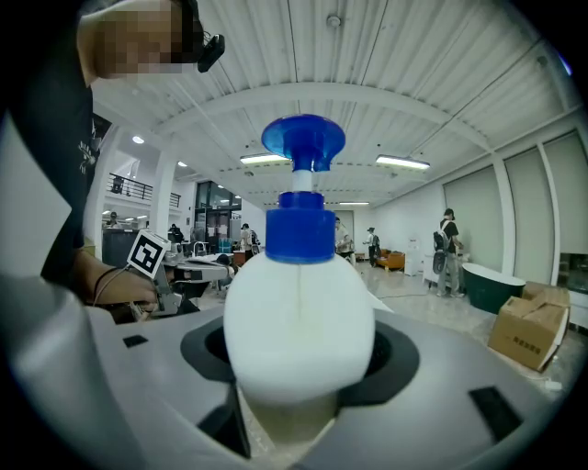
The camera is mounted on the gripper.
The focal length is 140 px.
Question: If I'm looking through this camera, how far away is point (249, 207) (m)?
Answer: About 6.481 metres.

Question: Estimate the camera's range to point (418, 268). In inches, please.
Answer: 128.8 inches, roughly.

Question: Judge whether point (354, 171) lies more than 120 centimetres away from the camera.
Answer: Yes

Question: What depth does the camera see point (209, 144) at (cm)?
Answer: Point (209, 144) sits about 200.8 centimetres away.

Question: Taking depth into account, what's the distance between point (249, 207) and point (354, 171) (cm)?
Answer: roughly 509.5 centimetres

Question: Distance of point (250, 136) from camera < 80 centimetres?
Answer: No

